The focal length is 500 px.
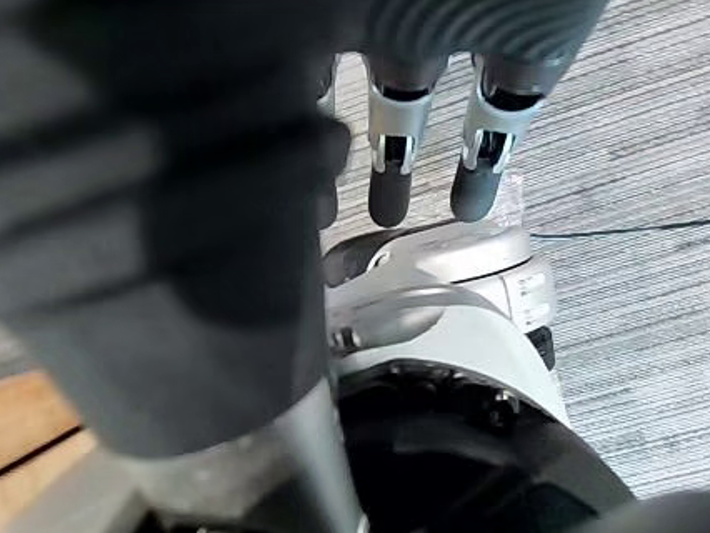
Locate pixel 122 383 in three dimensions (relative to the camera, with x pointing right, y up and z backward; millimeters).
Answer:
(-28, -14, -59)

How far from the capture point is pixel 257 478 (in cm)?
6.6

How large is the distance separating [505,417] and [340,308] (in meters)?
0.121

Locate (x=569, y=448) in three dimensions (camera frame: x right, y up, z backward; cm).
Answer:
(5.7, -4.8, -12.8)

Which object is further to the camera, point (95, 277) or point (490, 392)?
point (490, 392)

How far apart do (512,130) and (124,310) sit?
119 mm

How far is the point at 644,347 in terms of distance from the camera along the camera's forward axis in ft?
2.126

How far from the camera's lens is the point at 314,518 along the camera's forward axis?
7.0 cm

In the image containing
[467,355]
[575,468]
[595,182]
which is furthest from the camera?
[595,182]

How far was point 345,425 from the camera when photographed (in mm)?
129

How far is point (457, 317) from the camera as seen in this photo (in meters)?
0.228

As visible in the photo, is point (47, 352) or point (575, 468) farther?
point (575, 468)

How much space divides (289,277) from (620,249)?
26.34 inches

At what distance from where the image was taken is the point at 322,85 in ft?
0.228

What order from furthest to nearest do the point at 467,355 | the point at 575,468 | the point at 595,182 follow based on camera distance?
the point at 595,182 > the point at 467,355 > the point at 575,468

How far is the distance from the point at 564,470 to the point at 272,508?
3.34 inches

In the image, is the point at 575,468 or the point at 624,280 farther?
the point at 624,280

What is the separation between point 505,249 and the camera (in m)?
0.405

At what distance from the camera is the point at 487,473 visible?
11.7cm

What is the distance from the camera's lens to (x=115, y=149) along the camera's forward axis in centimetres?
5.1

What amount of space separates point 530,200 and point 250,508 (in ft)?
2.055

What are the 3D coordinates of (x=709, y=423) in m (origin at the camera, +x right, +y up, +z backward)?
(0.478, -0.212, -0.654)

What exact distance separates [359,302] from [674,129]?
21.94 inches
